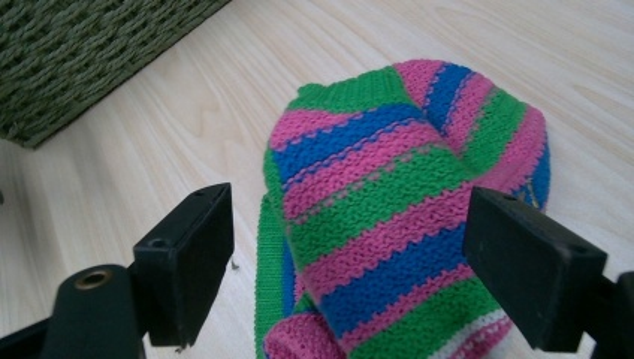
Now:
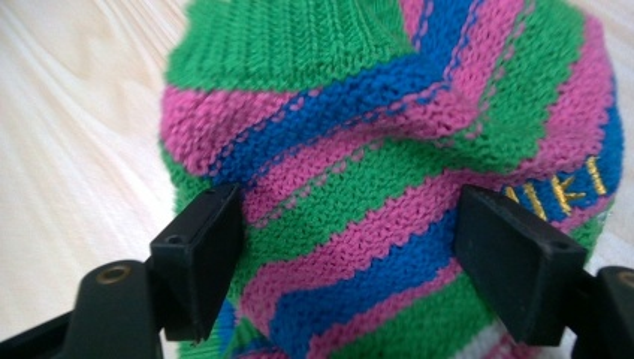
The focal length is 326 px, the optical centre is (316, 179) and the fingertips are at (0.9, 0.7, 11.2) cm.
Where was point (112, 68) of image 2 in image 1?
[219, 131]
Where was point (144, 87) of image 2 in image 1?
[239, 144]
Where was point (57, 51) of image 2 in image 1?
[184, 120]
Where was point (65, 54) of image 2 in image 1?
[189, 122]
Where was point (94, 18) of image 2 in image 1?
[210, 99]
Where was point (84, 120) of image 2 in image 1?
[198, 166]
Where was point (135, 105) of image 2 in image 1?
[232, 156]
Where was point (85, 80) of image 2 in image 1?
[201, 139]
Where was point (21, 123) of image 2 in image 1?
[158, 166]
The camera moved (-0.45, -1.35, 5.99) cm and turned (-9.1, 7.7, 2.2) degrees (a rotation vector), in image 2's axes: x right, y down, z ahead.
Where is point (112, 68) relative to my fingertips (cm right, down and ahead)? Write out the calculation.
In image 1: (219, 131)
Lens distortion: small
With the camera's turn undone = (219, 131) rotated by (9.1, -7.7, -2.2) degrees = (161, 77)
Disparity in x = 161 − 112 = 49 px
Pixels from centre = 161 − 316 = -155 px
Depth = (focal length × move right − pixels from centre × move ahead) ÷ disparity = (326 × (-0.45) − (-155) × 5.99) ÷ 49 = (-146.7 − (-928.45)) ÷ 49 = 781.75 ÷ 49 = 16.0 cm
Right of the camera = (x − centre x) × depth ÷ focal length = (112 − 316) × 16.0 ÷ 326 = -10.0 cm
Down from the camera = (y − centre y) × depth ÷ focal length = (68 − 179) × 16.0 ÷ 326 = -5.4 cm
Offset = (right, down, depth) − fingertips = (-10.0, -5.4, 16.0) − (0.9, 0.7, 11.2) = (-10.9, -6.1, 4.8) cm
Between the fingers? no
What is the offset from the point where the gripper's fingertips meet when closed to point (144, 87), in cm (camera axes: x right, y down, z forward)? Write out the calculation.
In image 1: (239, 144)
Lens distortion: small
With the camera's turn undone = (239, 144) rotated by (9.1, -7.7, -2.2) degrees = (185, 92)
Disparity in x = 185 − 144 = 41 px
Pixels from centre = 185 − 316 = -131 px
Depth = (focal length × move right − pixels from centre × move ahead) ÷ disparity = (326 × (-0.45) − (-131) × 5.99) ÷ 41 = (-146.7 − (-784.69)) ÷ 41 = 637.99 ÷ 41 = 15.6 cm
Right of the camera = (x − centre x) × depth ÷ focal length = (144 − 316) × 15.6 ÷ 326 = -8.2 cm
Down from the camera = (y − centre y) × depth ÷ focal length = (87 − 179) × 15.6 ÷ 326 = -4.4 cm
Offset = (right, down, depth) − fingertips = (-8.2, -4.4, 15.6) − (0.9, 0.7, 11.2) = (-9.1, -5.1, 4.4) cm
Between the fingers? no
